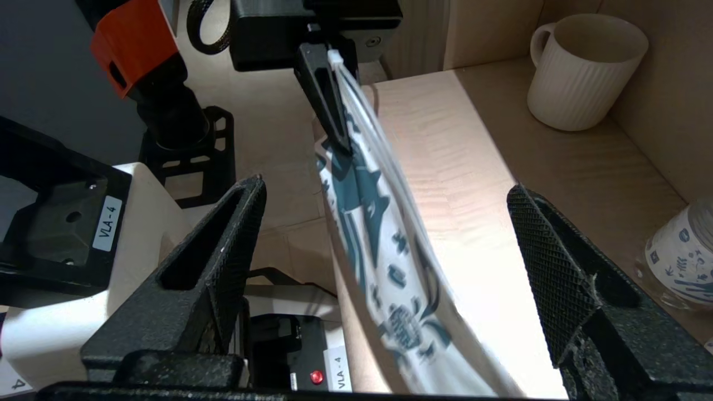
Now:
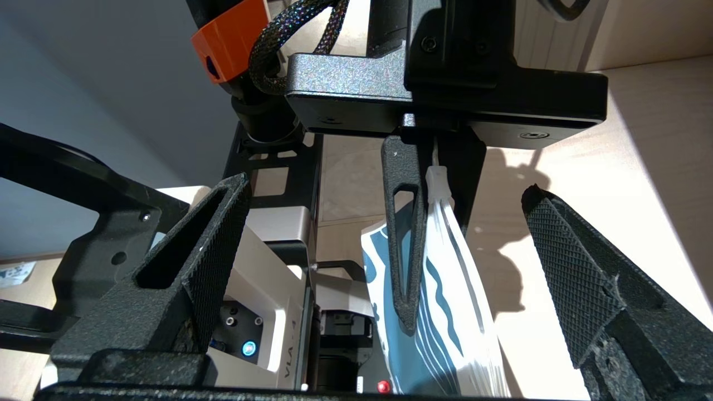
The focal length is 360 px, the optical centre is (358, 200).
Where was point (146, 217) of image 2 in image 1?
[92, 186]
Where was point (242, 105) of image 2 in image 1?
[148, 112]
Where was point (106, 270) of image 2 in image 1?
[61, 228]
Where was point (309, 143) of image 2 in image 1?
[221, 147]
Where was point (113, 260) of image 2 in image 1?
[67, 219]
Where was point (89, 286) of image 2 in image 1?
[46, 243]
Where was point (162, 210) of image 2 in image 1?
[107, 178]
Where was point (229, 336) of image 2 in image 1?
hidden
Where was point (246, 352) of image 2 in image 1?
hidden
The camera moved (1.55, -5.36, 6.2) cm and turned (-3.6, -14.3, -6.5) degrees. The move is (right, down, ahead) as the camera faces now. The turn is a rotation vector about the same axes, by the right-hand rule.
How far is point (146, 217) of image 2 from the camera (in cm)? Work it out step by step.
In image 1: (92, 186)
Lens distortion: small
With the camera's turn undone = (92, 186) rotated by (3.6, 14.3, 6.5) degrees = (214, 145)
Disparity in y = 145 - 217 = -72 px
Pixels from centre = 145 - 200 = -55 px
Depth = (focal length * move down - pixels from centre * move ahead) / disparity = (360 * (-5.36) - (-55) * 6.2) / (-72) = (-1929.6 - (-341)) / (-72) = -1588.6 / (-72) = 22.1 cm
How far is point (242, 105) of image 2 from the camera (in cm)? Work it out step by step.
In image 1: (148, 112)
Lens distortion: small
With the camera's turn undone = (148, 112) rotated by (3.6, 14.3, 6.5) degrees = (263, 81)
Disparity in y = 81 - 105 = -24 px
Pixels from centre = 81 - 200 = -119 px
Depth = (focal length * move down - pixels from centre * move ahead) / disparity = (360 * (-5.36) - (-119) * 6.2) / (-24) = (-1929.6 - (-737.8)) / (-24) = -1191.8 / (-24) = 49.7 cm
